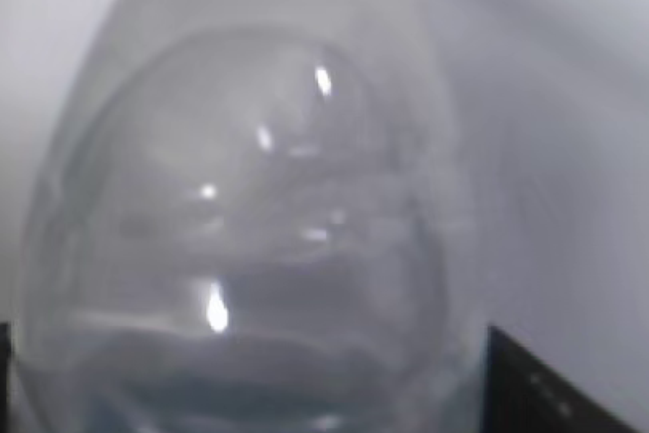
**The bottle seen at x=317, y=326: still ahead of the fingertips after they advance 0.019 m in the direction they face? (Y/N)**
N.

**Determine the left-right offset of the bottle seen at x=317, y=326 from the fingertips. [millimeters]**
13 mm to the right.

